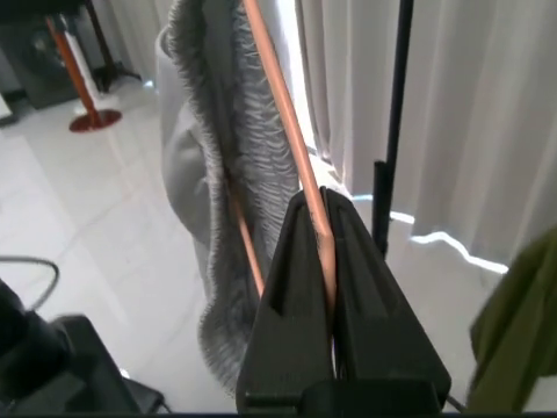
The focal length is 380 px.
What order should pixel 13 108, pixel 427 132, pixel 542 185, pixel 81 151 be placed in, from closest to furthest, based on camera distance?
pixel 542 185
pixel 427 132
pixel 81 151
pixel 13 108

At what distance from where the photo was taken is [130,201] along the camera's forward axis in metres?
2.04

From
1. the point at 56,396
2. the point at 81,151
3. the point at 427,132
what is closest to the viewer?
the point at 56,396

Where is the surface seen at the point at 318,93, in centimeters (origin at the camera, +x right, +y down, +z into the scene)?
(19.9, -56.7, 182.8)

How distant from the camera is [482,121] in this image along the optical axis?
1243mm

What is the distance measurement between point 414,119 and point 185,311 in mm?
1159

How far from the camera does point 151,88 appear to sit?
3.29 metres

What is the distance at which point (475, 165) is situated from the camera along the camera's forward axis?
133.5 centimetres

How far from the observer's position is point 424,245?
62.91 inches

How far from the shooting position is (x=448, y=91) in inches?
49.91

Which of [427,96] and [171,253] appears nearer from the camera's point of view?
[427,96]

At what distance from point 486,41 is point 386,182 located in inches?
27.33

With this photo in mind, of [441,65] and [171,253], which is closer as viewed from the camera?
[441,65]

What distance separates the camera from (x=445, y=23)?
1167 millimetres

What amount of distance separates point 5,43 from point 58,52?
356 mm

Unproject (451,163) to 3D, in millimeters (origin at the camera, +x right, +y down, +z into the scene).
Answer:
(662, -175, 1403)

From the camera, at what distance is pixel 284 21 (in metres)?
1.77

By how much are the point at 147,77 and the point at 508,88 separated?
9.921ft

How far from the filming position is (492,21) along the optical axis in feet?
3.54

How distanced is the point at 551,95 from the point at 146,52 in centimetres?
293.2

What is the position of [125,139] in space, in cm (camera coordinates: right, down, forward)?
(-105.2, -47.9, 260.7)

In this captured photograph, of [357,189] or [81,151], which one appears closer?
[357,189]

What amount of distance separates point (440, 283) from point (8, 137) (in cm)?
314.9
